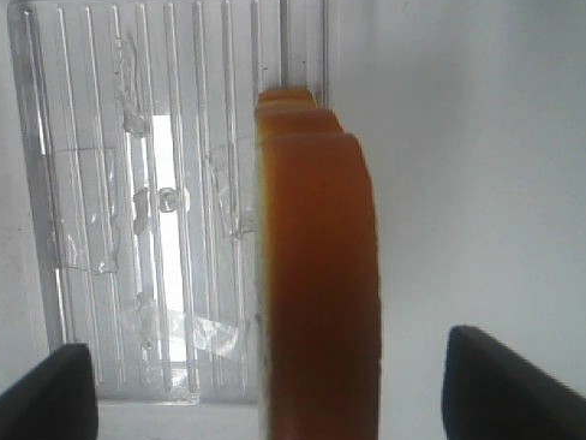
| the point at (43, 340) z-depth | 0.266 m |
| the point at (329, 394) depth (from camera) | 0.105 m |
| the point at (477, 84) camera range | 0.230 m |
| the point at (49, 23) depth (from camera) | 0.233 m |
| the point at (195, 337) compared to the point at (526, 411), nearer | the point at (526, 411) |
